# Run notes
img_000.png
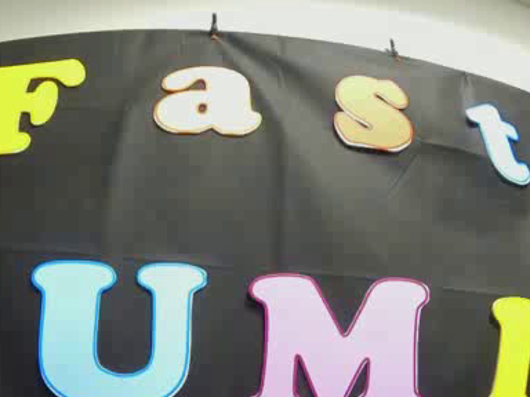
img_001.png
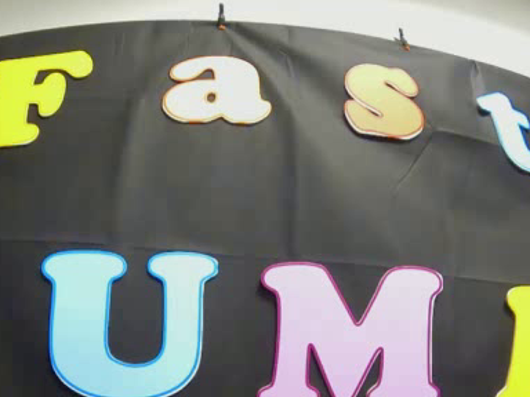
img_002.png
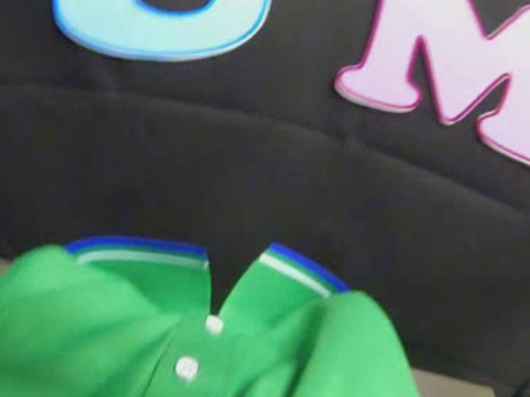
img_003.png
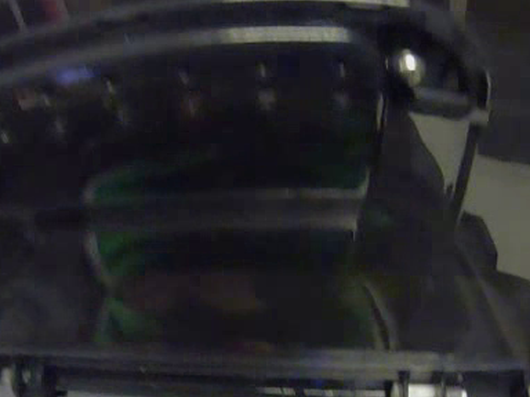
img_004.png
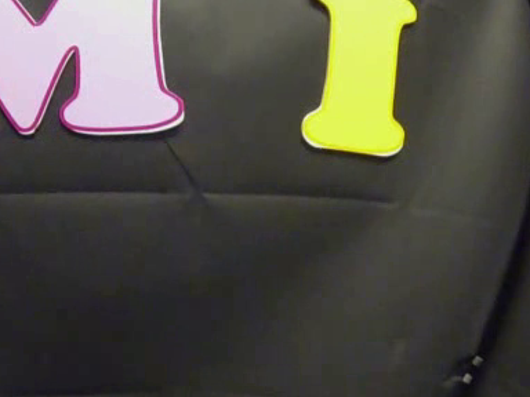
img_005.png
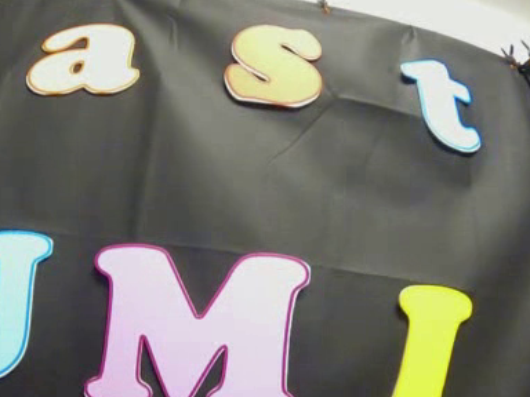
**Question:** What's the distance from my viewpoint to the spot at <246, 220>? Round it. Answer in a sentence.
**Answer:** Its depth is about 76 cm.

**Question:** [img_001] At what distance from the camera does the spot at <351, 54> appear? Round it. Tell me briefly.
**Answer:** Around 107 cm.

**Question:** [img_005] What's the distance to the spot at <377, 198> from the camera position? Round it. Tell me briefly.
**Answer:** Looks like 82 cm.

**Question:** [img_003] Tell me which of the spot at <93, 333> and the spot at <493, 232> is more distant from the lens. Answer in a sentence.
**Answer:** I'd go with the spot at <93, 333>.

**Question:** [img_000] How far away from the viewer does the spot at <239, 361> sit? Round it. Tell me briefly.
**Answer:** Close to 75 cm.

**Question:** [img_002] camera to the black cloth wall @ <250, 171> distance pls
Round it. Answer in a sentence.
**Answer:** It's 67 cm away.

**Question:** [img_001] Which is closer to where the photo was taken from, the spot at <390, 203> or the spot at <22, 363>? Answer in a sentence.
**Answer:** That's the spot at <22, 363>.

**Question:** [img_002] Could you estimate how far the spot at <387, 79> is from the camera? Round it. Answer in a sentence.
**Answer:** I'd say 60 cm.

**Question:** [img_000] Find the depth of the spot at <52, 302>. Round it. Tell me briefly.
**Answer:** 73 cm or so.

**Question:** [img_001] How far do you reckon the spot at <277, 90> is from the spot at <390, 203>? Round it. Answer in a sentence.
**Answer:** The distance is about 38 cm.

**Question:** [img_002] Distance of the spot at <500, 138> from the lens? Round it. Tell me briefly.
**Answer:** Around 63 cm.

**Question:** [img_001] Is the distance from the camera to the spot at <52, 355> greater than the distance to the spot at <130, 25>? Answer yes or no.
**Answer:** No

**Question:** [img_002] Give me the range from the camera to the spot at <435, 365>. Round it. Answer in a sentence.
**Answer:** The depth is 80 cm.

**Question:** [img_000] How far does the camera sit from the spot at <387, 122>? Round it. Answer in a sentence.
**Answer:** I'd say 103 cm.

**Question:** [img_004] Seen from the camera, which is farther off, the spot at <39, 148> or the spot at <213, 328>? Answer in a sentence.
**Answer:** The spot at <213, 328> is the farther one.

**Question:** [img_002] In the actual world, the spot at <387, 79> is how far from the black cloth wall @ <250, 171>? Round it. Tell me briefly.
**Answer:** Around 26 cm.

